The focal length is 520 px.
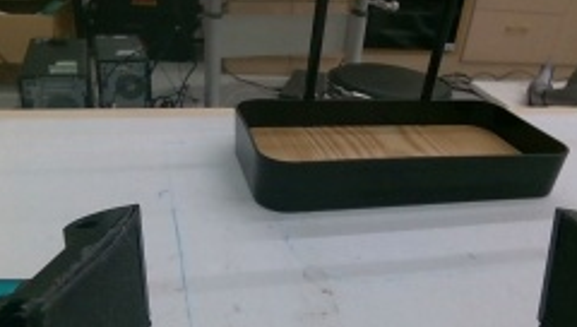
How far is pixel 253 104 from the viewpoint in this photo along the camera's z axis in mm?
352

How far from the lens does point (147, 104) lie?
1.68 metres

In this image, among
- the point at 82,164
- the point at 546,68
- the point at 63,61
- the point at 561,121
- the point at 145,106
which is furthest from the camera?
the point at 546,68

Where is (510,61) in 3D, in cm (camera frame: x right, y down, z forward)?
(129.2, -59.0, 307.3)

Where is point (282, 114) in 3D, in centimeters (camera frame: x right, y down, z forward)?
(-0.4, -3.3, 36.2)

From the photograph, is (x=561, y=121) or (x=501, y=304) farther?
(x=561, y=121)

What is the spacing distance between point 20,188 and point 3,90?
2.19 meters

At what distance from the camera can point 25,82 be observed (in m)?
1.35

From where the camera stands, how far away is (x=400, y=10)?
2662 millimetres

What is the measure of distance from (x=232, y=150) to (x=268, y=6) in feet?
6.54

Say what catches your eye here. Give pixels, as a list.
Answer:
- wooden floor (400, 150)

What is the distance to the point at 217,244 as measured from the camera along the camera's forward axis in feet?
0.82

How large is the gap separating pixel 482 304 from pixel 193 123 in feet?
0.81

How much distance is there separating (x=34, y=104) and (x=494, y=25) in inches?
97.98

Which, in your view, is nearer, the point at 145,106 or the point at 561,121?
the point at 561,121

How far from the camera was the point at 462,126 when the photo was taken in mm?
395

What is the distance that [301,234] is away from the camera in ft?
0.86

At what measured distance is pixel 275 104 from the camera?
0.36 meters
